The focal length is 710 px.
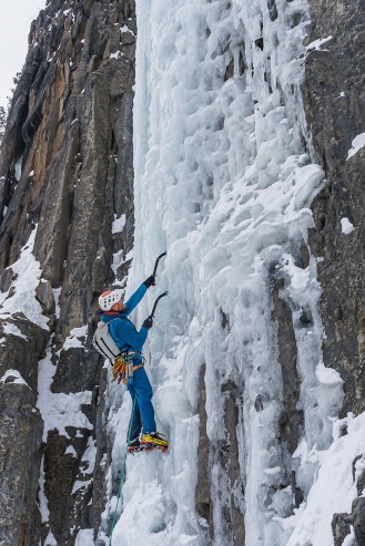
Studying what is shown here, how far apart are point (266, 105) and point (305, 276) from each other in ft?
7.06

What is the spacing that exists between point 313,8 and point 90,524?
6.03 meters

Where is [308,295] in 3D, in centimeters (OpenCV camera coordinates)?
(95, 17, 536)

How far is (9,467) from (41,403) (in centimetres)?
110

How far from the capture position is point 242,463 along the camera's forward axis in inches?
208

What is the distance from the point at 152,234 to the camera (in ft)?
25.4

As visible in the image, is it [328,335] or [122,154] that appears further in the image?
[122,154]

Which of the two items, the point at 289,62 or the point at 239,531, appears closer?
the point at 239,531

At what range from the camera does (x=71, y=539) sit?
26.7 feet

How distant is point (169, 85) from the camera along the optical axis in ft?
27.7

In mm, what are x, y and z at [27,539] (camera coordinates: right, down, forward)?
(-1768, 3044, 7956)

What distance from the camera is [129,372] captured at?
21.7 ft

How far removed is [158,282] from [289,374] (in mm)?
2413

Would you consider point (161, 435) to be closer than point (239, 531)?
No

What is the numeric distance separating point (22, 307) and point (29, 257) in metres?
1.45

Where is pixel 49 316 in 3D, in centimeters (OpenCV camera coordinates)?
(-192, 63, 1018)

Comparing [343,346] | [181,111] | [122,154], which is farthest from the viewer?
[122,154]

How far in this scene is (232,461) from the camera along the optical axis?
5406 mm

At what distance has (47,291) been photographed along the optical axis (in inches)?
409

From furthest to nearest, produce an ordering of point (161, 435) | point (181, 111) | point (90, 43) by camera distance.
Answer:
1. point (90, 43)
2. point (181, 111)
3. point (161, 435)

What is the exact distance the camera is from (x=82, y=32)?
1391 centimetres

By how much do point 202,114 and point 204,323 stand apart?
2664mm

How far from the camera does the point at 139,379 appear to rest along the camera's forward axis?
656 centimetres
